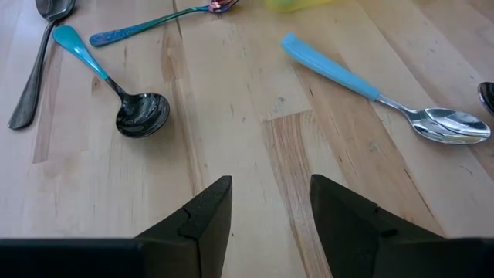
[request] If the iridescent spoon at pixel 102,38 were shoved sideways into the light-blue-handled spoon at pixel 446,126, which side of the iridescent spoon at pixel 102,38 would take the hit, right or left, as the camera sees it?
[reply] right
[request] Looking through the back of a transparency of this image, is the blue-handled spoon at pixel 143,114 on the left or right of the blue handle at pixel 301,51?
[reply] right
[request] If the camera image were mistakenly flipped horizontally, would the light-blue-handled spoon at pixel 446,126 appear to the right or left of the gripper?
[reply] left
[request] For the blue-handled spoon at pixel 143,114 to switch to the other side of the gripper, must it move right or left in the camera's view?
[reply] right
[request] Always grabbing the leftmost remaining item in view, which of the iridescent spoon at pixel 102,38 or the blue handle gets picked second?
[reply] the blue handle
[request] In a Cartesian frame with y pointing up over the image, would subtracting the y of the blue handle from the y of the blue-handled spoon at pixel 143,114 give a negative or positive number?
[reply] negative
